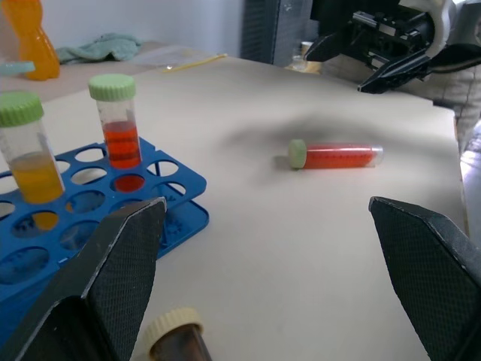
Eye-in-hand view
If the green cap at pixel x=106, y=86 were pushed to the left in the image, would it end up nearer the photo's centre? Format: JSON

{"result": "no"}

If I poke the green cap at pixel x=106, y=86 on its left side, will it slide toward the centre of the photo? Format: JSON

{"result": "yes"}

